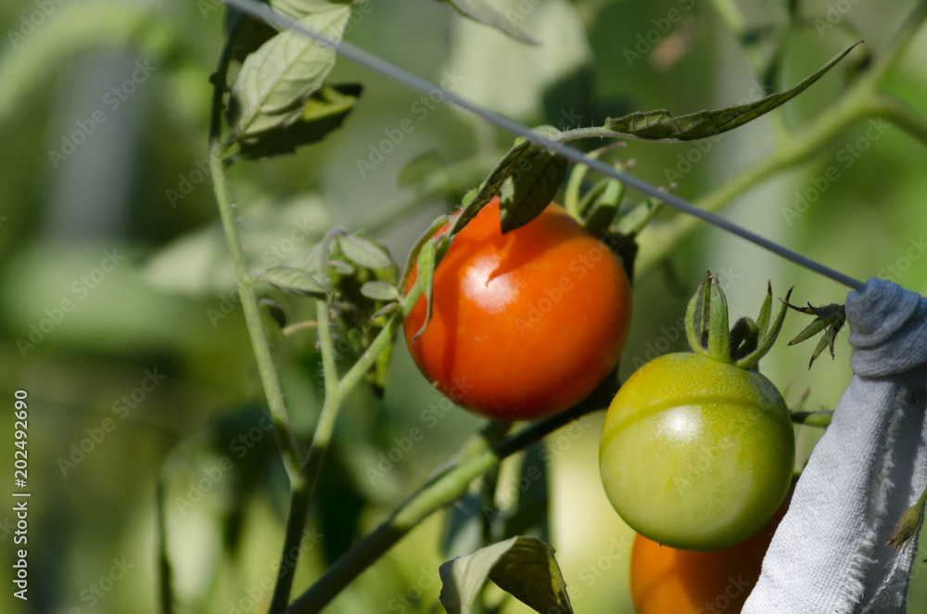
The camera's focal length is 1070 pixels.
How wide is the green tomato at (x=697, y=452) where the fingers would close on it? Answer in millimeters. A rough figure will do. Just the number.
29
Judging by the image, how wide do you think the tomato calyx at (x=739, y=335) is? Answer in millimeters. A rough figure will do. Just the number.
15
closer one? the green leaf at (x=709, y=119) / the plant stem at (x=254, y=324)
green leaf
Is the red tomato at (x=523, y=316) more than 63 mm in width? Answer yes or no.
No.
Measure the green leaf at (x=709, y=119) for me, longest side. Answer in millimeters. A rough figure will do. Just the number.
37
